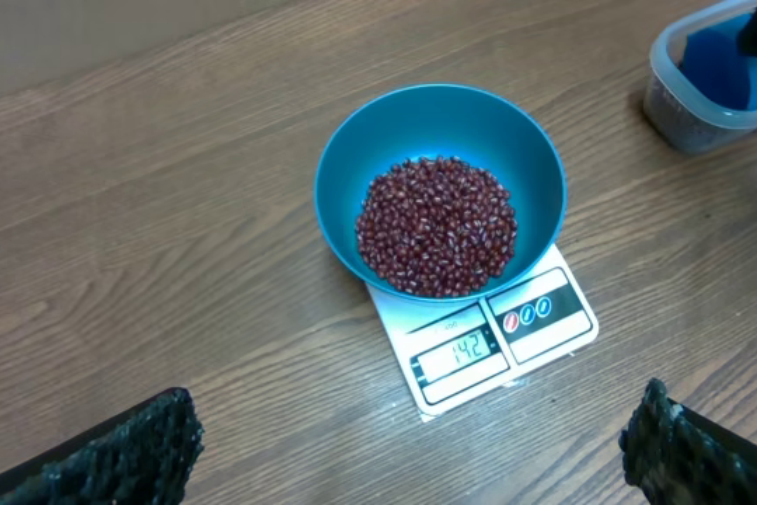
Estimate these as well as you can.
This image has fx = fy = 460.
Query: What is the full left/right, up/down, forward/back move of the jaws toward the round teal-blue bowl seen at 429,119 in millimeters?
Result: right: 7 millimetres; up: 9 millimetres; forward: 297 millimetres
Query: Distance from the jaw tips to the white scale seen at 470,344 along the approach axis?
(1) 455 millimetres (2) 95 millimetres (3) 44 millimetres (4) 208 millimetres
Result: (4) 208 millimetres
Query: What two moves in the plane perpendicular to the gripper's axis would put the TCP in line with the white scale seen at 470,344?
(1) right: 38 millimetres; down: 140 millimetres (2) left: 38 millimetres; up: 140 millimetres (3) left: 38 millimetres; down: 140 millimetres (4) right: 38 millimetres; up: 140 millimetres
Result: (1) right: 38 millimetres; down: 140 millimetres
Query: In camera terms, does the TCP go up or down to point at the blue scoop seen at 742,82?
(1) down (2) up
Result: (2) up
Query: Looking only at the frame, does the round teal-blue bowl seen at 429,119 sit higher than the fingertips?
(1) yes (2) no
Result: (1) yes
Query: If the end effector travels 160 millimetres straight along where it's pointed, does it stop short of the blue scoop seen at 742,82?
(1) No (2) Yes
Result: (2) Yes
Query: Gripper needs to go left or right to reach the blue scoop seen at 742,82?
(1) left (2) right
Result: (2) right
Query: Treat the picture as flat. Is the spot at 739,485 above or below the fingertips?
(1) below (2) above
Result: (1) below
